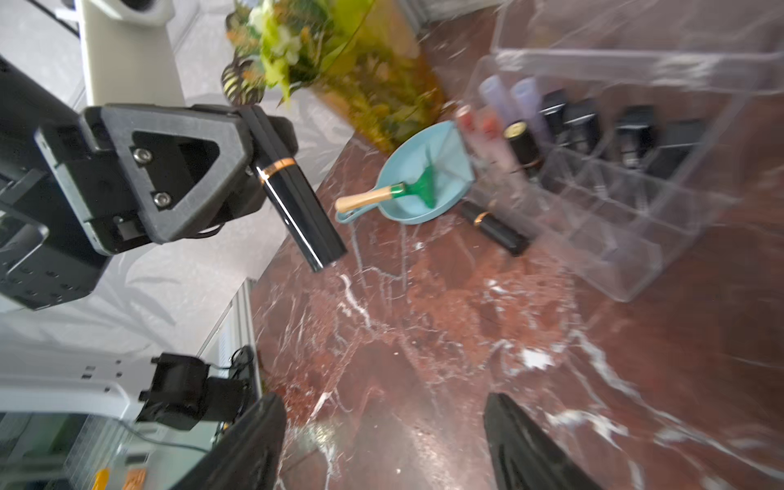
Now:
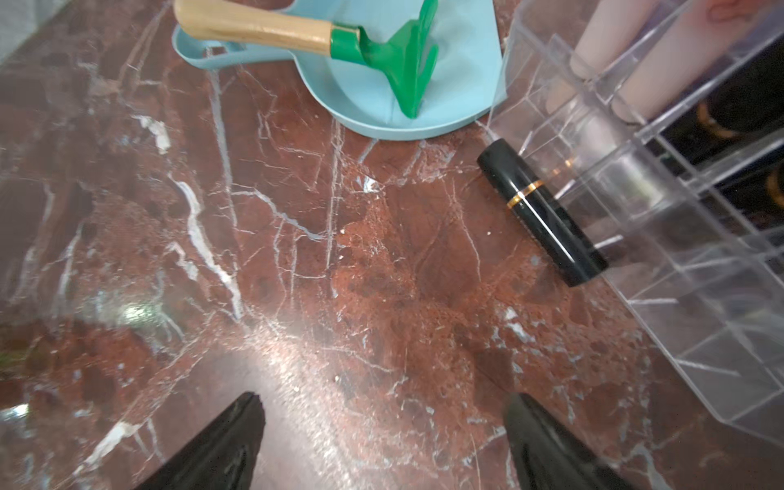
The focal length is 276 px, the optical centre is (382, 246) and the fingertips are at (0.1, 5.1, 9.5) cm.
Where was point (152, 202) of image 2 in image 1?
[331, 288]
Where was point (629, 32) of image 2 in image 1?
[506, 147]
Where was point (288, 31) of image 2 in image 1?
[374, 196]
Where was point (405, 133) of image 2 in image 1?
[430, 215]
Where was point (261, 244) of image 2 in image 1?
[375, 290]
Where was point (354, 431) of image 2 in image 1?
[424, 367]
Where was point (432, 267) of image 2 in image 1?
[451, 272]
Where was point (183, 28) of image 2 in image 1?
[338, 211]
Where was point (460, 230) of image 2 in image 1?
[462, 250]
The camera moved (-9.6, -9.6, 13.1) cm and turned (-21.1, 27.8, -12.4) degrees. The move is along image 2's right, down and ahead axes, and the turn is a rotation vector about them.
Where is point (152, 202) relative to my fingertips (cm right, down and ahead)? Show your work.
Match in image 1: (331, 288)
Lens distortion: small, but non-square pixels can throw off triangulation
Depth ≈ 21.2 cm
Right of the camera ≈ -17.7 cm
Down from the camera ≈ -3.2 cm
From the fingertips = (right, down, depth) − fingertips = (-17.7, -3.2, 21.2) − (0.1, 5.1, 9.5) = (-17.8, -8.3, 11.7) cm
Would the fingertips close on that exact spot? no
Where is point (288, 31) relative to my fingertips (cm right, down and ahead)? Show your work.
Match in image 1: (374, 196)
Lens distortion: small
Corrected for the turn = (374, 196) rotated by (21.1, -27.8, 12.4) degrees = (240, 40)
Parallax in x = 240 − 288 = -48 px
Pixels from centre = 240 − 382 = -142 px
Depth = (focal length × move right − pixels from centre × move ahead) ÷ parallax = (276 × (-9.6) − (-142) × 13.1) ÷ (-48) = (-2649.6 − (-1860.2)) ÷ (-48) = -789.4 ÷ (-48) = 16.4 cm
Right of the camera ≈ -5.7 cm
Down from the camera ≈ -11.9 cm
From the fingertips = (right, down, depth) − fingertips = (-5.7, -11.9, 16.4) − (0.1, 5.1, 9.5) = (-5.8, -17.0, 6.9) cm
Would the fingertips close on that exact spot? no
